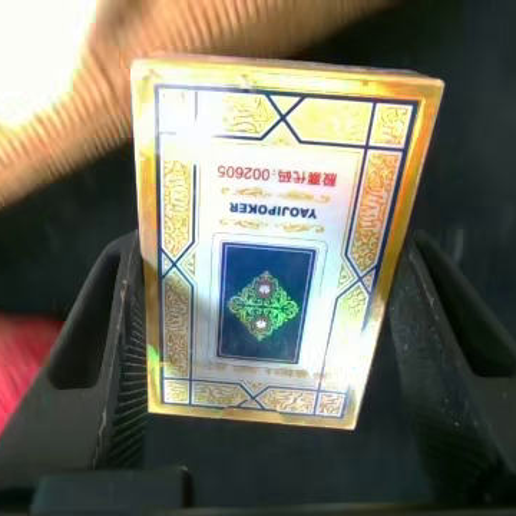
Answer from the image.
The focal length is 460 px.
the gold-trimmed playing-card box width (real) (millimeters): 58
